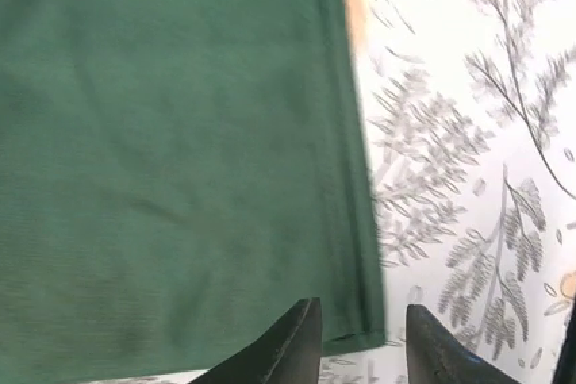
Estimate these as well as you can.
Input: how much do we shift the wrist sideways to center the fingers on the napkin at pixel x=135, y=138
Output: 7.9 cm left
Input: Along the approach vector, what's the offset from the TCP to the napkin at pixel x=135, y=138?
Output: 6.4 cm
